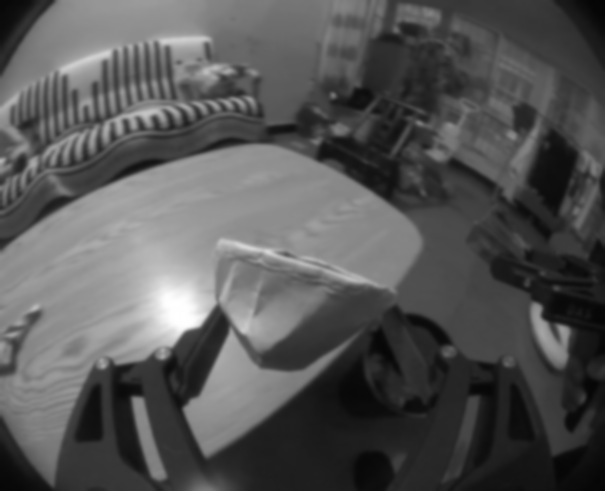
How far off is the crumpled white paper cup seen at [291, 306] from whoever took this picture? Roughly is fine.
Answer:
That's 0.07 meters.
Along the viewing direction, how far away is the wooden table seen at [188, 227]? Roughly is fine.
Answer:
The camera is 0.31 meters from the wooden table seen at [188, 227].
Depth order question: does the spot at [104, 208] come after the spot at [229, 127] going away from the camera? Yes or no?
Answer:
no
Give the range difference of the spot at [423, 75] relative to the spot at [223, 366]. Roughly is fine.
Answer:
It's 1.48 meters deeper.
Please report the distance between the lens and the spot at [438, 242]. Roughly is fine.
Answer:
Somewhere near 1.14 meters.
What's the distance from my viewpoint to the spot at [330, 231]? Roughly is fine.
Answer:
Depth: 0.35 meters.
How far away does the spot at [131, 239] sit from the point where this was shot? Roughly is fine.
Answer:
Around 0.27 meters.
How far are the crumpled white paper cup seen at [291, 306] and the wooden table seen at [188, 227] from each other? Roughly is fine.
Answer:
Close to 0.30 meters.
